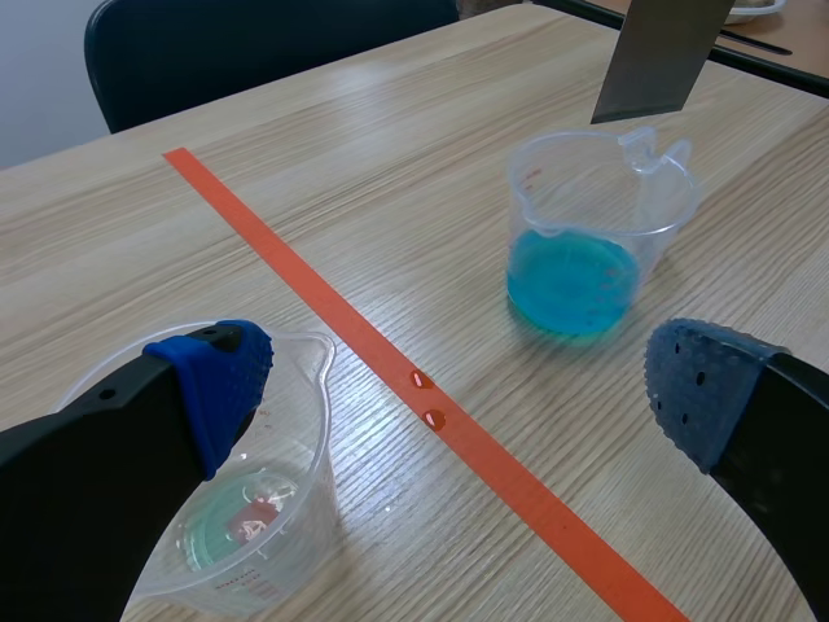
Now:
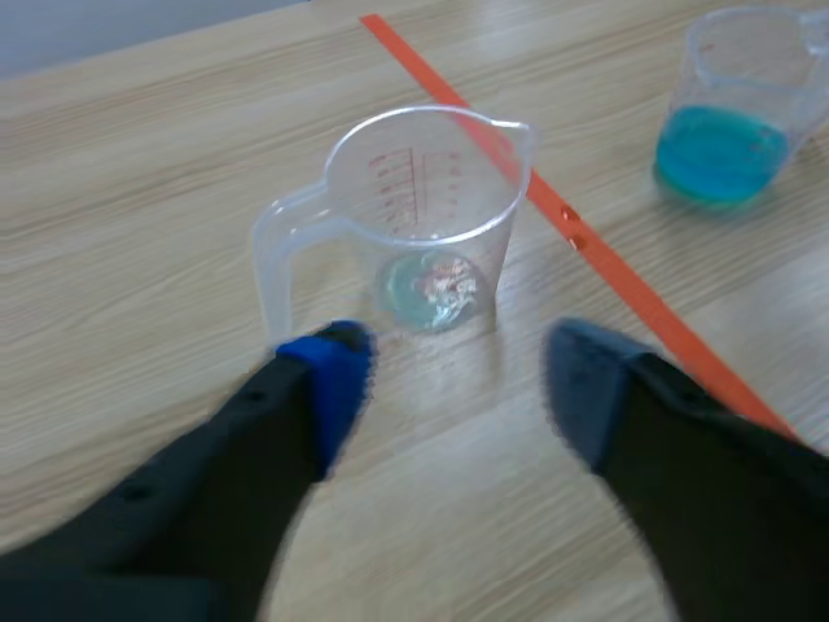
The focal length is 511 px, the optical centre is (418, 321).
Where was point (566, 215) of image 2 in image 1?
[418, 382]
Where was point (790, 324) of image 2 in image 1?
[688, 486]
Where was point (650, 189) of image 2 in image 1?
[509, 331]
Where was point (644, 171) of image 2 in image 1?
[498, 308]
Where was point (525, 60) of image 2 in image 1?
[354, 185]
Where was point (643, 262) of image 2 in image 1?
[513, 433]
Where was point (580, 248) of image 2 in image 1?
[439, 427]
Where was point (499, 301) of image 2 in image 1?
[346, 528]
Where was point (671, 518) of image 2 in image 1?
on the gripper
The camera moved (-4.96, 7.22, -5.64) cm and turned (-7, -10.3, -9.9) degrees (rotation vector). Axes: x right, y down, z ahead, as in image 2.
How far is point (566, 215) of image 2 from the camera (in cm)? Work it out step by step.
Match in image 1: (418, 382)
Lens distortion: small
With the camera's turn undone = (418, 382) rotated by (7, 10.3, 9.9) degrees = (505, 327)
Shift in y = 327 - 215 = 112 px
Pixels from centre = 327 - 321 = 6 px
Depth = (focal length * move down - pixels from centre * move ahead) / shift = (511 * 7.22 - 6 * (-5.64)) / 112 = (3689.42 - (-33.84)) / 112 = 3723.26 / 112 = 33.2 cm
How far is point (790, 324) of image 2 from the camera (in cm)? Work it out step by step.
Match in image 1: (688, 486)
Lens distortion: small
With the camera's turn undone = (688, 486) rotated by (7, 10.3, 9.9) degrees = (773, 489)
Shift in y = 489 - 324 = 165 px
Pixels from centre = 489 - 321 = 168 px
Depth = (focal length * move down - pixels from centre * move ahead) / shift = (511 * 7.22 - 168 * (-5.64)) / 165 = (3689.42 - (-947.52)) / 165 = 4636.94 / 165 = 28.1 cm
